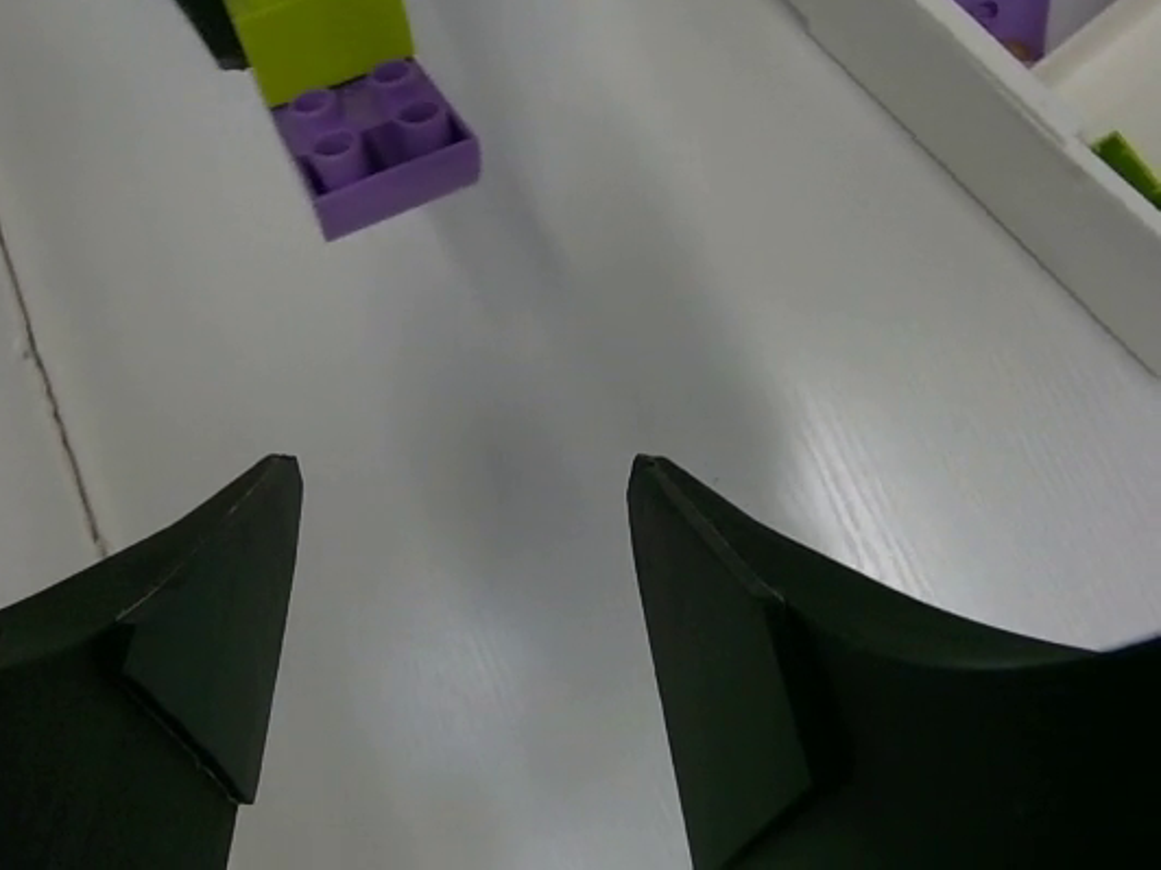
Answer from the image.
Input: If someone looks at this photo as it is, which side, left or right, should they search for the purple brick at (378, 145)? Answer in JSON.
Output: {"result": "left"}
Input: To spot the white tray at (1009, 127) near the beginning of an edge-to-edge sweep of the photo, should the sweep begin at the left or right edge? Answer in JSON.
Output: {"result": "right"}
